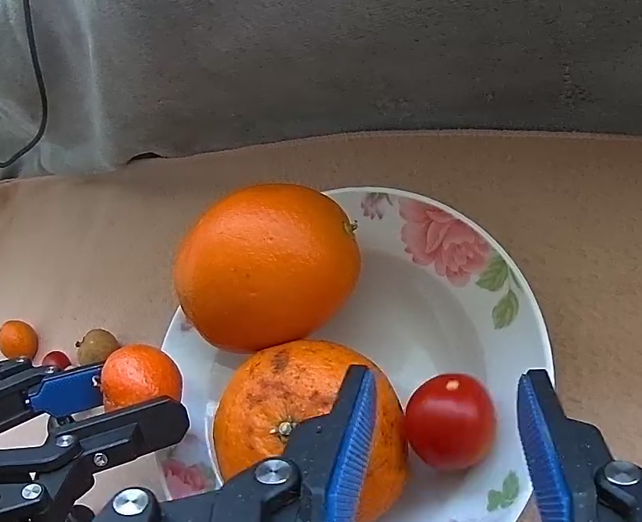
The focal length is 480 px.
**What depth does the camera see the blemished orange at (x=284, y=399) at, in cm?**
I'd say 14.9 centimetres.

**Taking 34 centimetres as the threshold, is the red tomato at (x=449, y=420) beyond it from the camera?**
No

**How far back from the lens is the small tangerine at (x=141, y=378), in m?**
Roughly 0.169 metres.

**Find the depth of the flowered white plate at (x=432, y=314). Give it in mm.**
The camera is 186 millimetres from the flowered white plate at (x=432, y=314).

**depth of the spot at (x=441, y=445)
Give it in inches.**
It's 5.4 inches away.

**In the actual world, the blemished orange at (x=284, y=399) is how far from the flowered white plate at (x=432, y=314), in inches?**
They're about 2.8 inches apart.

